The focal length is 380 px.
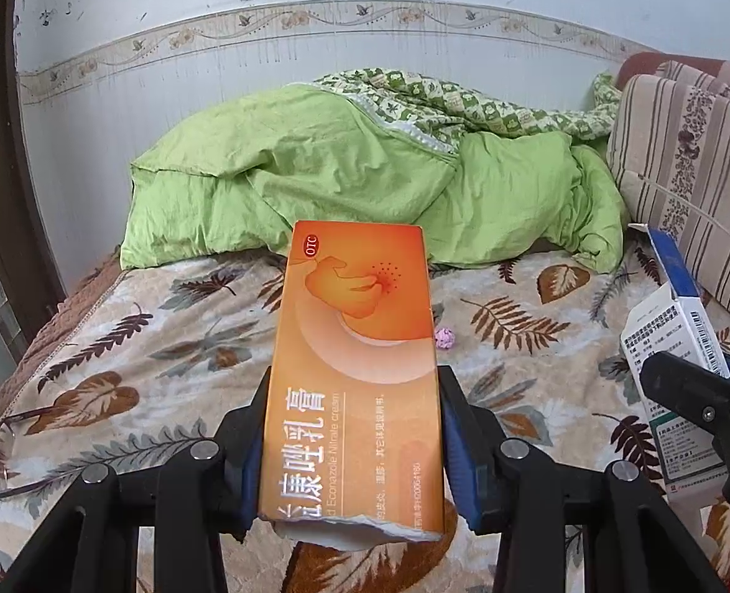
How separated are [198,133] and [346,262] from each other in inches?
28.71

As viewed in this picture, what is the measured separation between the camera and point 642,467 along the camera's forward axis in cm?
29.1

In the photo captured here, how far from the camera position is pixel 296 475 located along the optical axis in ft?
0.274

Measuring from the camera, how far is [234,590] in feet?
0.724

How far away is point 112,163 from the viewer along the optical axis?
2.763 ft

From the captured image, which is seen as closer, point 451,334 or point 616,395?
point 616,395

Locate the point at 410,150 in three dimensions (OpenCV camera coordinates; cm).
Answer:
(8.8, -27.8, 68.8)

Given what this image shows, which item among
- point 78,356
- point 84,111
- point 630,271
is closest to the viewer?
point 78,356

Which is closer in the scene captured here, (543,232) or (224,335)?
(224,335)

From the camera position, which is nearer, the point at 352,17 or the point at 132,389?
the point at 132,389

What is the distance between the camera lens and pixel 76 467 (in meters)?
0.299

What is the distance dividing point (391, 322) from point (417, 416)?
1.15 inches

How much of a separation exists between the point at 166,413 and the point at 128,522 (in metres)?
0.382

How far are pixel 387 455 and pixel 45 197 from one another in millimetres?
1199

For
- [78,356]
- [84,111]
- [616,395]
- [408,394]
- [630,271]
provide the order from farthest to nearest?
1. [84,111]
2. [630,271]
3. [78,356]
4. [616,395]
5. [408,394]

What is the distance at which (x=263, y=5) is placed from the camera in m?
0.725

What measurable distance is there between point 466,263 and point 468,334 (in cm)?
21.1

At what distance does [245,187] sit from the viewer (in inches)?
24.61

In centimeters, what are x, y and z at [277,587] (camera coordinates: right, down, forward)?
(-6.7, 22.8, 22.9)

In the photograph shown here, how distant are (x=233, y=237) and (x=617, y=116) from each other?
85.1 cm

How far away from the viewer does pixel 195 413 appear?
15.46 inches

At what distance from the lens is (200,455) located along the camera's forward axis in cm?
7.4

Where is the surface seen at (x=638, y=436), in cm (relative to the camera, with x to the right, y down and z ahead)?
(30.6, 16.2, 32.7)
